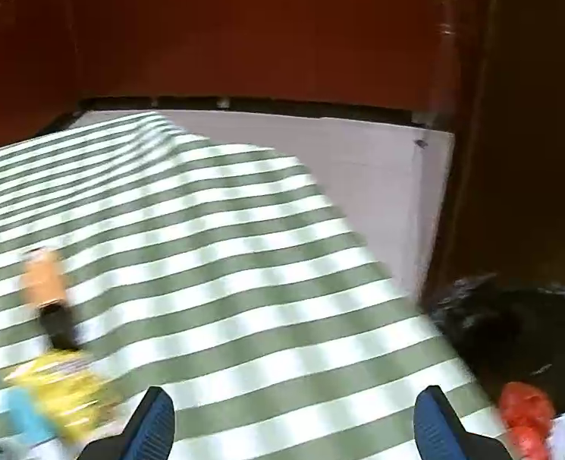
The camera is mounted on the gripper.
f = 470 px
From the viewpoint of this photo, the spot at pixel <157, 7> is 161 centimeters away.
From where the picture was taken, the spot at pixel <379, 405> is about 18 centimeters away.
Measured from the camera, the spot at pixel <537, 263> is 63 centimeters away.
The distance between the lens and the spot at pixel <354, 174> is 144 centimeters.
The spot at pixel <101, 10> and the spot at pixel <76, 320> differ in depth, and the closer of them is the spot at pixel <76, 320>.
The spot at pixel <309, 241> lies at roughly 26 centimeters from the camera.
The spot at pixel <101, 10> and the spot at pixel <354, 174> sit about 121 centimeters from each other.
